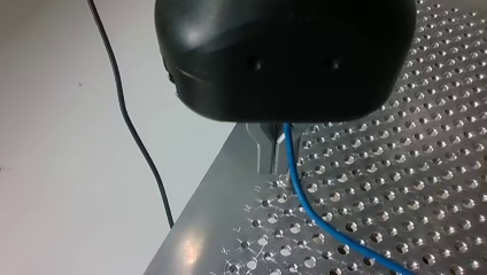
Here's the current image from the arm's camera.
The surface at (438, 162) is 0.0 centimetres above the table.
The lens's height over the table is 27.6 centimetres.
